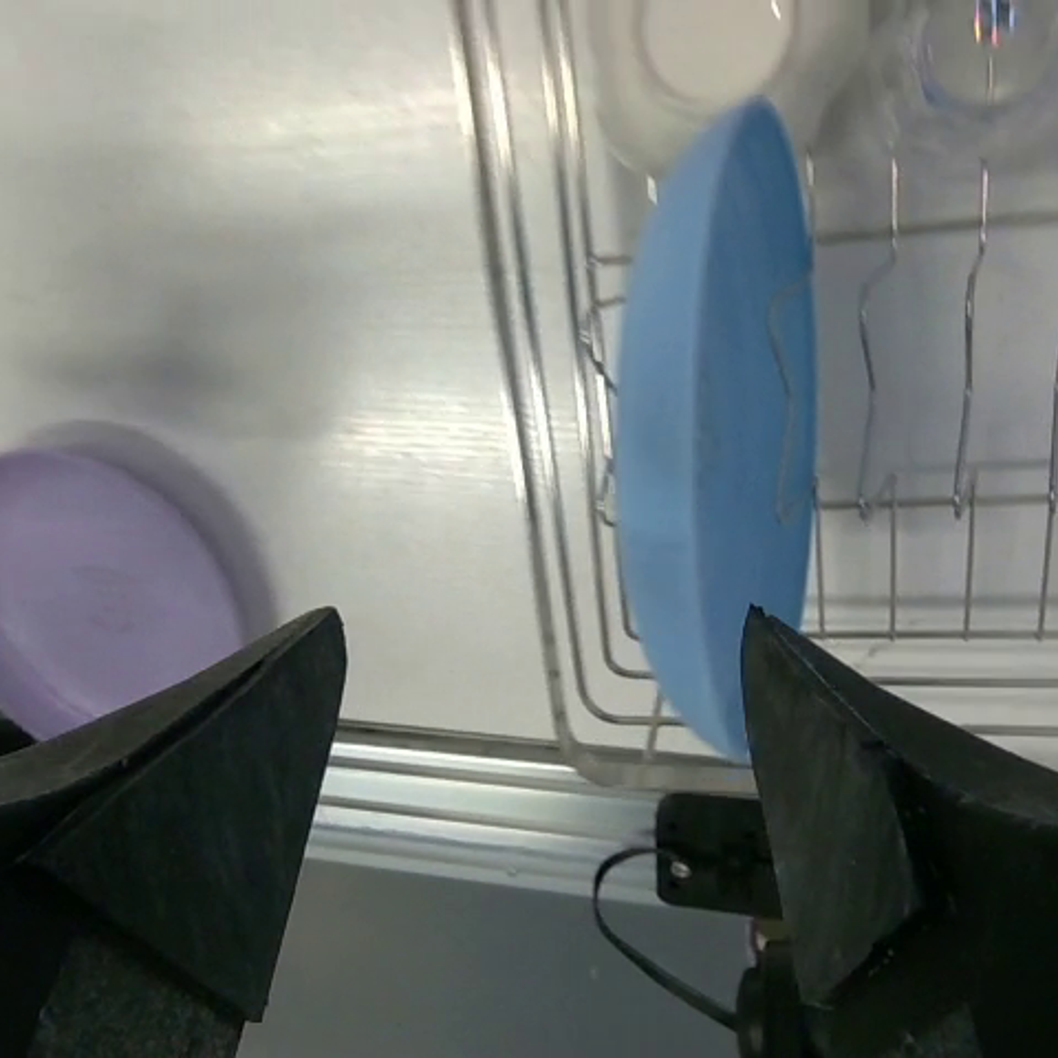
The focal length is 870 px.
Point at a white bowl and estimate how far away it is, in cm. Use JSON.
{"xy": [719, 56], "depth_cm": 27.9}
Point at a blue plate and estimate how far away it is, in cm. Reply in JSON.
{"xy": [719, 486], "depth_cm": 21.1}
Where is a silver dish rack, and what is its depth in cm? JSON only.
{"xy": [508, 331], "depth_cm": 39.4}
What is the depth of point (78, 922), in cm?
7.1
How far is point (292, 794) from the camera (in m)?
0.124
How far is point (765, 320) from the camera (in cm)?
26.3
